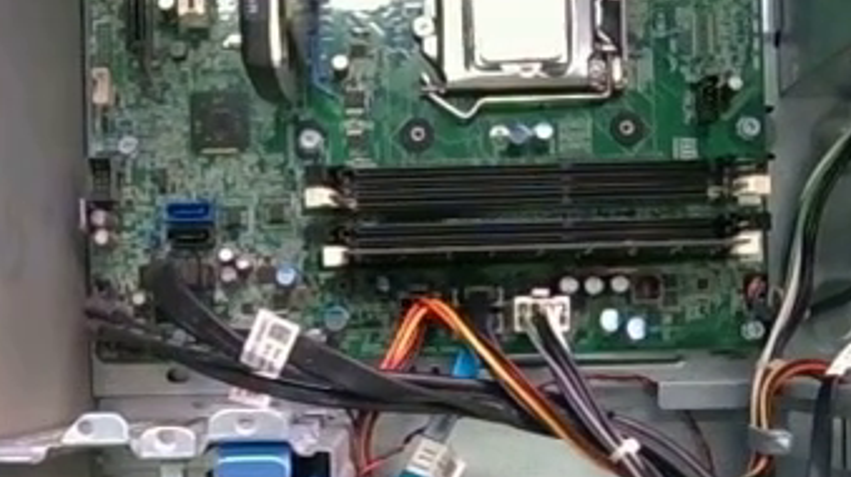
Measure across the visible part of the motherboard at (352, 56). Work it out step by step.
Physical span ≈ 24.2 cm
Edge pixels: (89, 56), (759, 56)
Span in pixels = 759 - 89 = 670 px
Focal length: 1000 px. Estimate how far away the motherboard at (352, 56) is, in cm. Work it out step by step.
Distance from the camera = focal length * physical span / span in pixels = 1000 * 24.2 / 670 = 36.1 cm
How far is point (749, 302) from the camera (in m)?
0.350
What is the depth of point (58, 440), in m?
0.226
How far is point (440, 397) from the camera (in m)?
0.300
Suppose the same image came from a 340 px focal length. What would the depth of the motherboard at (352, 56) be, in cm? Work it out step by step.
Distance from the camera = focal length * physical span / span in pixels = 340 * 24.2 / 670 = 12.3 cm
